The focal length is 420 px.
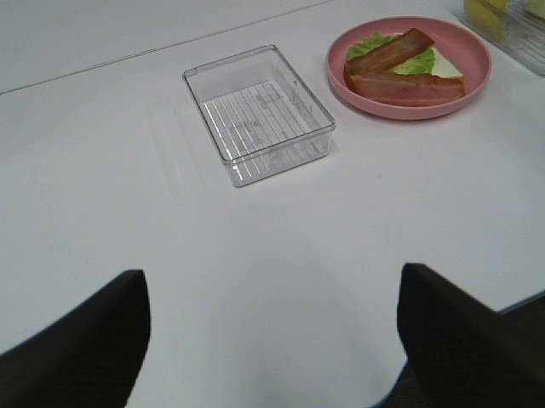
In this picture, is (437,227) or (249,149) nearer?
(437,227)

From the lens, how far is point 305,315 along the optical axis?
0.371 m

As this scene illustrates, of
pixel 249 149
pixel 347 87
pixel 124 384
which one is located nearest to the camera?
pixel 124 384

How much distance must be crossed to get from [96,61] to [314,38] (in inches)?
13.80

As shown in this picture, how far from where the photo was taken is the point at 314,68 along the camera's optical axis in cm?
61.4

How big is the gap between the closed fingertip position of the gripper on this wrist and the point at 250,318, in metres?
0.268

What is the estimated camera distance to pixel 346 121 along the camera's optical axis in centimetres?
53.3

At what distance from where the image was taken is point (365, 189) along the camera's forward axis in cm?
46.0

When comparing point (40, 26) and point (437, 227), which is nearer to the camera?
point (437, 227)

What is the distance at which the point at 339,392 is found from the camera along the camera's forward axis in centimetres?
32.9

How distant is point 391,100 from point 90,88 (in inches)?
17.07

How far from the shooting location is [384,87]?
0.525 metres

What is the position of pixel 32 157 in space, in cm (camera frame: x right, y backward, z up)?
(-30.4, -54.2, 3.5)

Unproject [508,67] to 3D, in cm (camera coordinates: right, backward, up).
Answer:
(32.1, -57.3, 15.9)

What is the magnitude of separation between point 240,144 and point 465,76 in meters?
0.308

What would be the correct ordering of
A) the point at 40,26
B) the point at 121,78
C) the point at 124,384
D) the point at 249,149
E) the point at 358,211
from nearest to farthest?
1. the point at 124,384
2. the point at 358,211
3. the point at 249,149
4. the point at 121,78
5. the point at 40,26

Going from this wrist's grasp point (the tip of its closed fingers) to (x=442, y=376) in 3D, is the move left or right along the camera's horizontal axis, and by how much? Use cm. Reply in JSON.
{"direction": "right", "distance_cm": 3.9}

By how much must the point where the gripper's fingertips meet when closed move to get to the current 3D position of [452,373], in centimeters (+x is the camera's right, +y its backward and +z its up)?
(3.9, 3.0, -0.9)

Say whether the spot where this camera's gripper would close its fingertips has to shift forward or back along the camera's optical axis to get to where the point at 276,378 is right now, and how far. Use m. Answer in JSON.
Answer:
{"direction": "forward", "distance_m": 0.219}

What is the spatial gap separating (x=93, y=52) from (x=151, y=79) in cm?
14.3

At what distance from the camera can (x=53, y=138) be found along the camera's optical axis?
564 mm

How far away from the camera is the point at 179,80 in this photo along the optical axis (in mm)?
626

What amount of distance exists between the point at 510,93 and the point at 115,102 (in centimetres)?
53.0

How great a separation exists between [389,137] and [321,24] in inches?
11.16

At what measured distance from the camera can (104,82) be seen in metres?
0.638

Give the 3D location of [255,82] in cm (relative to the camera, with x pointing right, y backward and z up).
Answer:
(-2.2, -60.1, 14.8)

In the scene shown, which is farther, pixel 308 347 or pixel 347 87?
pixel 347 87
